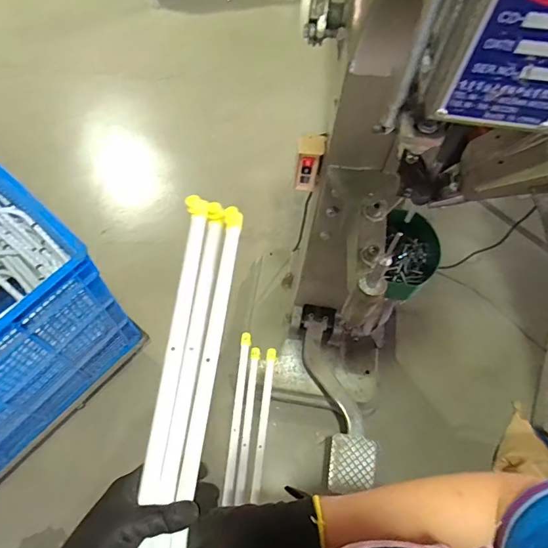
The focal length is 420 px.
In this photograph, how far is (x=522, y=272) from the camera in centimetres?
189.0

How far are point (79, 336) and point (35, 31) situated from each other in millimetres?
1596

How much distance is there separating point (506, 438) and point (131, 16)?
250.2 cm

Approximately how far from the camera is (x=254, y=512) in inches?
14.20

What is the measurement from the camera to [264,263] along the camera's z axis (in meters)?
1.622

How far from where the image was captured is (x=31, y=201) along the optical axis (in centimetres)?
100.0

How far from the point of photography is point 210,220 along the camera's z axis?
0.571 m

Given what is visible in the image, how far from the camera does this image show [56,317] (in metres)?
1.010

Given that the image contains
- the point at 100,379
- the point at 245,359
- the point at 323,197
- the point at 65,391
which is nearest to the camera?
the point at 323,197

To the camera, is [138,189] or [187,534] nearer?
[187,534]

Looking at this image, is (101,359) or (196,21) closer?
(101,359)

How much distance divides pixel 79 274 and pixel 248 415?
1.634ft

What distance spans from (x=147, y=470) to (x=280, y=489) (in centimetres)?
111.8

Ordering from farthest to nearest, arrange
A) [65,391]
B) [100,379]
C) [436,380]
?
[436,380] > [100,379] > [65,391]

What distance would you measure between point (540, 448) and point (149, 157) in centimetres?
199.8

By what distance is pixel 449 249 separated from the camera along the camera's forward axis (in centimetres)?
179.3

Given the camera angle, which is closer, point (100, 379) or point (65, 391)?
point (65, 391)

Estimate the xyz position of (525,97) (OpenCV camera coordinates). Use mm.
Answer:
(150, -105, 263)

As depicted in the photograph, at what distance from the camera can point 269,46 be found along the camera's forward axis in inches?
101.40

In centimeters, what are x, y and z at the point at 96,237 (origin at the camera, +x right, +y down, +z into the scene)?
(-78.8, -16.2, 185.0)

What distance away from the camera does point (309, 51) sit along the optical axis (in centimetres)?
255.6

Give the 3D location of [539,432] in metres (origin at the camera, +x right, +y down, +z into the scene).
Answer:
(0.904, 0.544, 1.468)

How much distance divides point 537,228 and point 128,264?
1.878m
